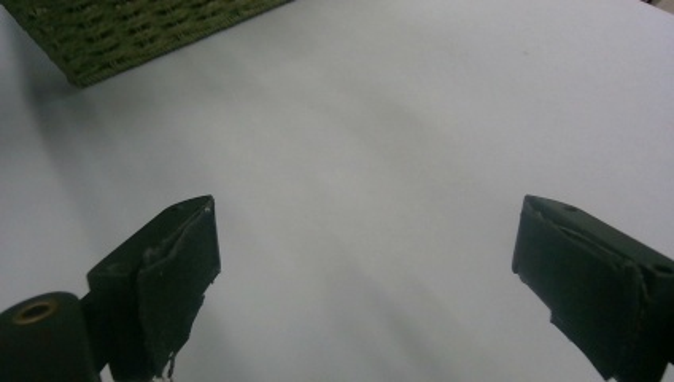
closer to camera (the spot at <395, 269> vs the spot at <326, 97>) = spot at <395, 269>
depth to the spot at <633, 150> (inches) = 8.4
the spot at <59, 83> or the spot at <18, 210> in front = spot at <18, 210>
